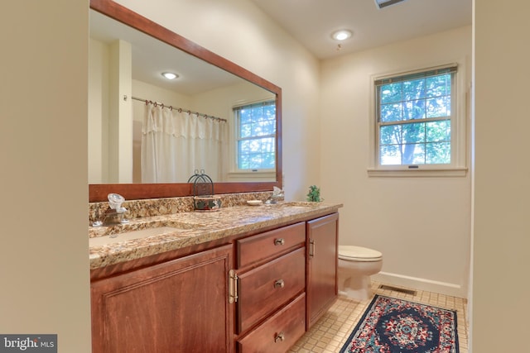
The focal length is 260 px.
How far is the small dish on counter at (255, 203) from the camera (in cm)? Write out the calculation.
Edges: (246, 202), (262, 202)
True size ≈ 12.7 cm
Apparent size = 262 - 246 = 16 px
Depth = focal length · true size / apparent size = 260 · 12.7 / 16 = 206.4 cm
